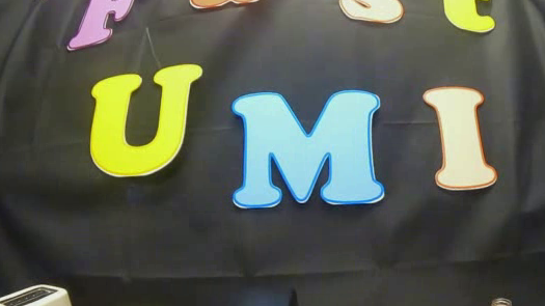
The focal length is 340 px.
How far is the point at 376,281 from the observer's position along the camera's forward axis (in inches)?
25.24

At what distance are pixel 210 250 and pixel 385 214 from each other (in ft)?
1.319

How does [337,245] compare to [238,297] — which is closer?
[238,297]

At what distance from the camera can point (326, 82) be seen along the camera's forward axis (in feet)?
2.464

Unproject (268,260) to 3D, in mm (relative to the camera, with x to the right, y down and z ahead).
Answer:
(-14, 263, 689)

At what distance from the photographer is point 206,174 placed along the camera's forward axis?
0.747 meters

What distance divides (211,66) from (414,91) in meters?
0.490

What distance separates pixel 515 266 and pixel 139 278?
92.5 cm

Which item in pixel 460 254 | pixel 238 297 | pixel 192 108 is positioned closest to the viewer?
pixel 238 297

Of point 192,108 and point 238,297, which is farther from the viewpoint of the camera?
point 192,108

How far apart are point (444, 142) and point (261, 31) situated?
1.777ft

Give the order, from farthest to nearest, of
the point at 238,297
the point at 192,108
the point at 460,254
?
1. the point at 192,108
2. the point at 460,254
3. the point at 238,297

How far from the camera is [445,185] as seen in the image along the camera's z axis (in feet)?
2.173

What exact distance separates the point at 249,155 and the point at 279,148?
0.069 m

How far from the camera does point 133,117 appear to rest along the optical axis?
2.609ft

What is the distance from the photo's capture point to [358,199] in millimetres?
683

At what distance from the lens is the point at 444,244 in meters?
0.635

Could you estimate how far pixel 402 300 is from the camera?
0.621 metres

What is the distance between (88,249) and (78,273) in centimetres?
9.3

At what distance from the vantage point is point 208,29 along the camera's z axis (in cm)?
81.7

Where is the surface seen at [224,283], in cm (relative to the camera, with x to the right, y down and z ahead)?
(-11.8, 32.5, 69.3)

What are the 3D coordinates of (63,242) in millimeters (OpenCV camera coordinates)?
(-603, 239, 773)
